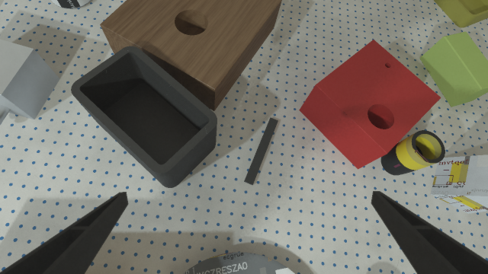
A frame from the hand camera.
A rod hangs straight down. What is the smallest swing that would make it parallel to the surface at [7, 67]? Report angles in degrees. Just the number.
90
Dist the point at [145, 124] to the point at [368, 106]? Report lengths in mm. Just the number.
242
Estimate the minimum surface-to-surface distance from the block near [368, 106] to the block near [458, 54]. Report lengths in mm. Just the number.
73
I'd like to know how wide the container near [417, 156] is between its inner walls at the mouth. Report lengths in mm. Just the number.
28
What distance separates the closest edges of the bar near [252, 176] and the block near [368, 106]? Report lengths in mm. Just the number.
33
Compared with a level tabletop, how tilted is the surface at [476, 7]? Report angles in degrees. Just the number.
0
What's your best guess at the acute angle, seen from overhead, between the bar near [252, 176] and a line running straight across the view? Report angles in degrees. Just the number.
68
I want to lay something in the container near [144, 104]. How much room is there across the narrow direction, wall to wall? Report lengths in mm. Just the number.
62
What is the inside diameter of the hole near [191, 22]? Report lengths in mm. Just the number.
38
